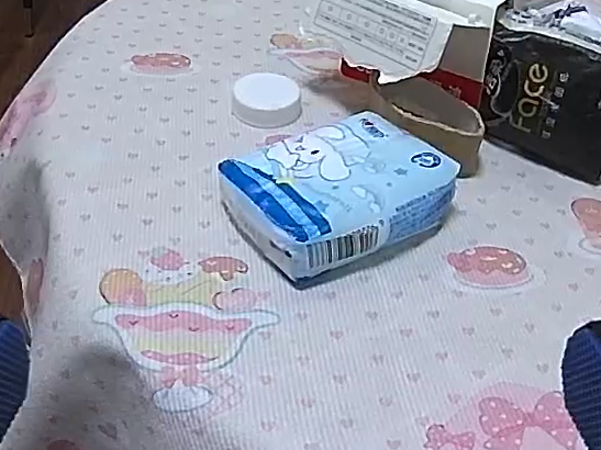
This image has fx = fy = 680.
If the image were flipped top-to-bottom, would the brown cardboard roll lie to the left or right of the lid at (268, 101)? right
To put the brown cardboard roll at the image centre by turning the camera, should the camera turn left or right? right
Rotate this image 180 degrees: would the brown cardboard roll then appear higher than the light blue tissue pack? no
